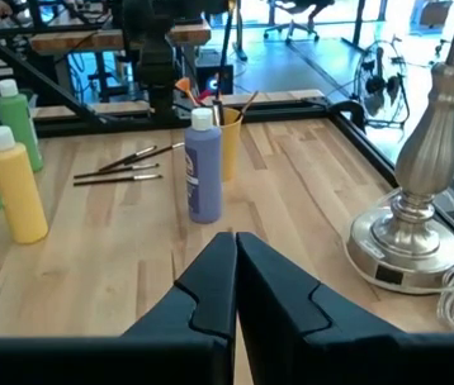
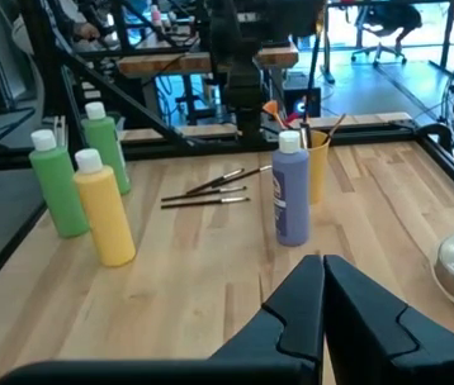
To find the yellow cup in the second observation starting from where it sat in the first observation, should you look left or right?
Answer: right
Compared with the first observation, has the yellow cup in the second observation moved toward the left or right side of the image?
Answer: right
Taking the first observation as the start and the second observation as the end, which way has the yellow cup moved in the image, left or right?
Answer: right
